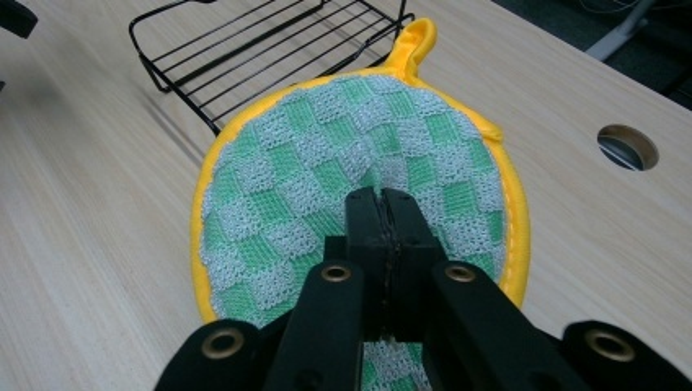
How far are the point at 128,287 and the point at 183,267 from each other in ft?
0.120

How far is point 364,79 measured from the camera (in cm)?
15.9

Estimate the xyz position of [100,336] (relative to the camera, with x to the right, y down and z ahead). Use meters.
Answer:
(-0.153, 0.088, 0.219)

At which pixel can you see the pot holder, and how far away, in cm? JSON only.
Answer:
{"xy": [327, 188], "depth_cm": 13.3}

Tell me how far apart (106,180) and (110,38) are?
177mm

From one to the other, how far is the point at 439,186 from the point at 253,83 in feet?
0.817

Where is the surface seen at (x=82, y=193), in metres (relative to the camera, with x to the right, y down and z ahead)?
(-0.201, -0.002, 0.269)

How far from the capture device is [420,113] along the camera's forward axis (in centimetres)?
14.8

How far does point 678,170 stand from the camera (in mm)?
291

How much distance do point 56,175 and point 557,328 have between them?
381 millimetres

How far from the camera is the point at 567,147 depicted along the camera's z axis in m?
0.300

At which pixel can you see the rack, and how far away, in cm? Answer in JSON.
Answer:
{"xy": [245, 49], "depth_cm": 35.2}

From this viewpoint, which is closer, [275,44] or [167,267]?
[167,267]

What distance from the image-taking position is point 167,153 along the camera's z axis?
289mm

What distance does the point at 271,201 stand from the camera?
13.3 centimetres

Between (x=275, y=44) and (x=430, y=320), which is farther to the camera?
(x=275, y=44)

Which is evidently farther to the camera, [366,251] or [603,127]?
[603,127]

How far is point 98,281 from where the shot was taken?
0.777ft

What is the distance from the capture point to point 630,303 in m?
0.236
